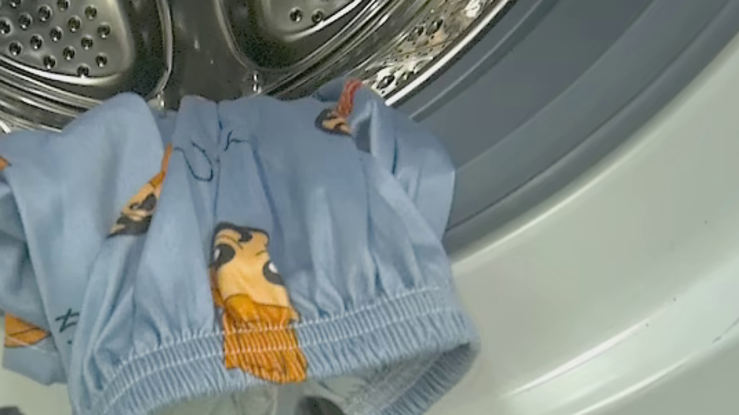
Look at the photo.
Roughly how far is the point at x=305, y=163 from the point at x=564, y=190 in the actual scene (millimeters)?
78 mm.

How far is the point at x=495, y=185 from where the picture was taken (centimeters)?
21.0 cm.

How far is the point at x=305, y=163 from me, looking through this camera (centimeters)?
19.8 cm.

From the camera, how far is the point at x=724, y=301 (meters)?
0.249 m.

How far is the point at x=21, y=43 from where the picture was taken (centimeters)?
46.4 cm.

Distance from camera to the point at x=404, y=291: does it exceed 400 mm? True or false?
False.

